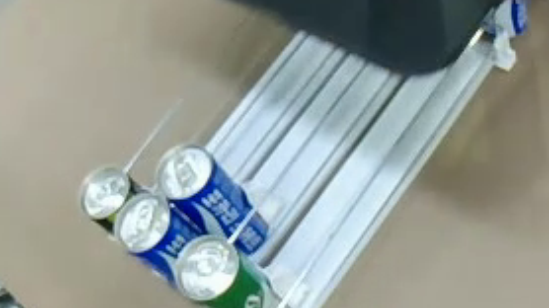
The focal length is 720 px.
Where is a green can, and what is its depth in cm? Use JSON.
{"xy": [216, 277], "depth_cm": 52.6}
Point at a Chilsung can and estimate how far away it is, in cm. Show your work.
Location: (194, 178)
Opposite edges: (193, 219), (232, 180)
Apparent size = sqrt((232 - 193)^2 + (219 - 180)^2) = 55 px
True size: about 4.8 cm
Depth = focal length * true size / apparent size = 720 * 4.8 / 55 = 62.8 cm
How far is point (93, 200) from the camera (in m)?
0.617
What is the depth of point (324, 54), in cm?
76.1
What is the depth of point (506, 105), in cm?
67.5
